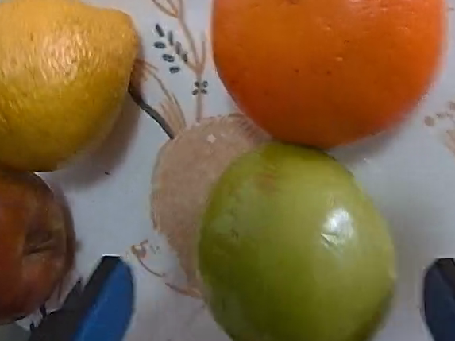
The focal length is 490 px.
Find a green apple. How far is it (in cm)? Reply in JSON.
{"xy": [294, 243], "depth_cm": 11.1}
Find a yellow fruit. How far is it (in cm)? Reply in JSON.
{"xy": [43, 67], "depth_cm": 13.4}
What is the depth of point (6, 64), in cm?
13.0
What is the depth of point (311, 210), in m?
0.113
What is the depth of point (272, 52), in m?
0.114
